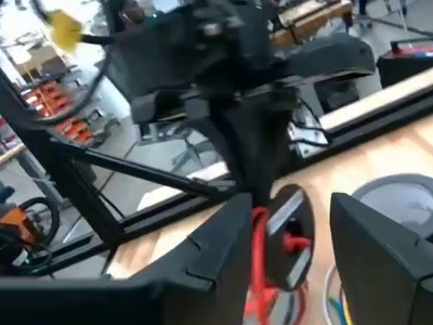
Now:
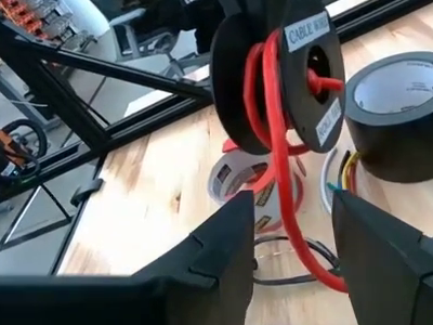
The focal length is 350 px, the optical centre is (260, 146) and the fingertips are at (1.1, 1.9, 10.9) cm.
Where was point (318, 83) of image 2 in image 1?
[291, 244]
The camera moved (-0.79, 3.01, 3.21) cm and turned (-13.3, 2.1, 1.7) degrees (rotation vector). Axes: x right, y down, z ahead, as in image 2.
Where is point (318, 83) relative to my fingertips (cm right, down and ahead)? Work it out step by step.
Same point in image 1: (291, 244)
Lens distortion: small
Corrected for the turn = (291, 244) rotated by (13.3, -2.1, -1.7) degrees = (279, 159)
Parallax in y = 159 - 83 = 76 px
Pixels from centre = 159 - 146 = 13 px
Depth = (focal length × move down - pixels from centre × move ahead) / parallax = (350 × 3.01 - 13 × 3.21) / 76 = (1053.5 - 41.73) / 76 = 1011.77 / 76 = 13.3 cm
Right of the camera = (x - centre x) × depth / focal length = (318 - 260) × 13.3 / 350 = 2.2 cm
Down from the camera = (y - centre y) × depth / focal length = (83 - 146) × 13.3 / 350 = -2.4 cm
Offset = (right, down, depth) - fingertips = (2.2, -2.4, 13.3) - (1.1, 1.9, 10.9) = (1.1, -4.3, 2.4) cm
Between the fingers? no
